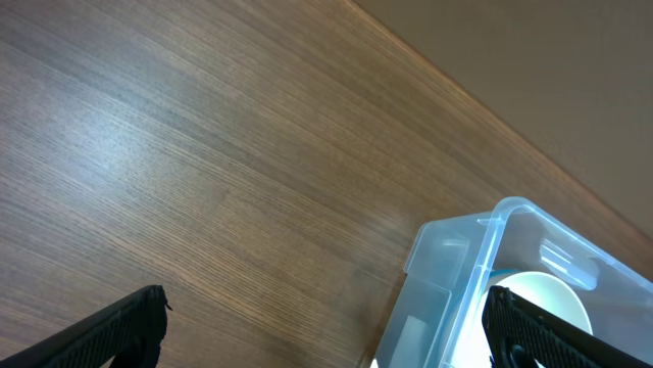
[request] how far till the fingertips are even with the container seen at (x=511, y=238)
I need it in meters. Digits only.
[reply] 0.208
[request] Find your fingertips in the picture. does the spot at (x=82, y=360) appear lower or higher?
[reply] lower
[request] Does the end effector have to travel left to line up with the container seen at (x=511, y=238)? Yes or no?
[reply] no
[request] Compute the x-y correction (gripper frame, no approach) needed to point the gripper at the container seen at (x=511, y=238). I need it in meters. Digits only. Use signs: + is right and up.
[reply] 0.189, -0.125
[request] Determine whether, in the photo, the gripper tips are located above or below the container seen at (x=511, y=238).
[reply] below
